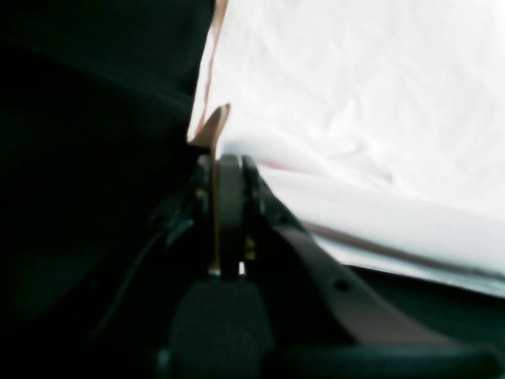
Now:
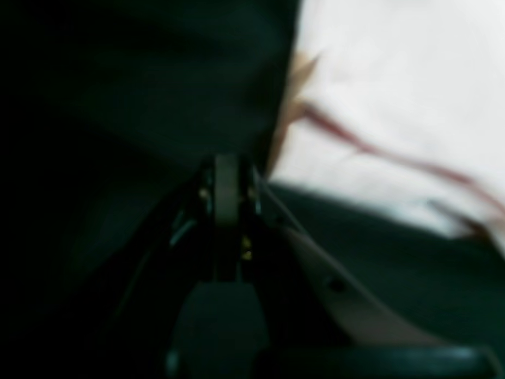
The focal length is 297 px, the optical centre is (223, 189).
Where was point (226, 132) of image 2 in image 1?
[146, 61]
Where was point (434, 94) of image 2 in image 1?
[341, 26]
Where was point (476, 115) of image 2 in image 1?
[379, 44]
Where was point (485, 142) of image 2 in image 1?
[387, 67]
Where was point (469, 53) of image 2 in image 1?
out of view
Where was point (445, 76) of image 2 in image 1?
[351, 10]
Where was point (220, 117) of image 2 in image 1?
[139, 47]
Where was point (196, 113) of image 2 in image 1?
[114, 43]
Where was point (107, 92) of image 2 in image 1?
[21, 25]
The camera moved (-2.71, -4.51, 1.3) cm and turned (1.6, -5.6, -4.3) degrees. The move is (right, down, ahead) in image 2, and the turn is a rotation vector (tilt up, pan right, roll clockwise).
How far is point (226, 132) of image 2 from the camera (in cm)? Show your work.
Match in image 1: (146, 61)
Lens distortion: small
Without the rotation = (146, 61) rotated by (-1.6, 5.6, 4.3) degrees = (186, 69)
Parallax in y = 69 − 132 = -63 px
Pixels from centre = 69 − 189 = -120 px
Depth = (focal length × move down − pixels from centre × move ahead) / parallax = (297 × (-4.51) − (-120) × 1.3) / (-63) = (-1339.47 − (-156)) / (-63) = -1183.47 / (-63) = 18.8 cm
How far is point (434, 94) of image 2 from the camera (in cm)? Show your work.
Match in image 1: (341, 26)
Lens distortion: small
Without the rotation = (341, 26) rotated by (-1.6, 5.6, 4.3) degrees = (386, 40)
Parallax in y = 40 − 94 = -54 px
Pixels from centre = 40 − 189 = -149 px
Depth = (focal length × move down − pixels from centre × move ahead) / parallax = (297 × (-4.51) − (-149) × 1.3) / (-54) = (-1339.47 − (-193.7)) / (-54) = -1145.77 / (-54) = 21.2 cm
